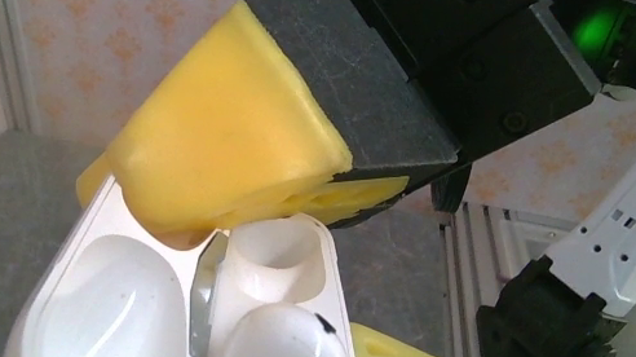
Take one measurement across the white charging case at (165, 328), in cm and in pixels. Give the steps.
Physical size: about 4.2 cm
Endpoints: (15, 322), (350, 336)
Apparent size = sqrt((350 - 15)^2 + (336 - 322)^2) = 335 px
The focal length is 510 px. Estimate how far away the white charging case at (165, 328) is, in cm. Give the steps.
Distance from the camera = focal length * physical size / apparent size = 510 * 4.2 / 335 = 6.4 cm
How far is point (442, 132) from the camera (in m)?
0.106
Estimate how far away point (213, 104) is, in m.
0.082
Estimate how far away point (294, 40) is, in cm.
8.8
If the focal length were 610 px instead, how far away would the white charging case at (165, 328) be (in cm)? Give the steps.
Distance from the camera = focal length * physical size / apparent size = 610 * 4.2 / 335 = 7.6 cm
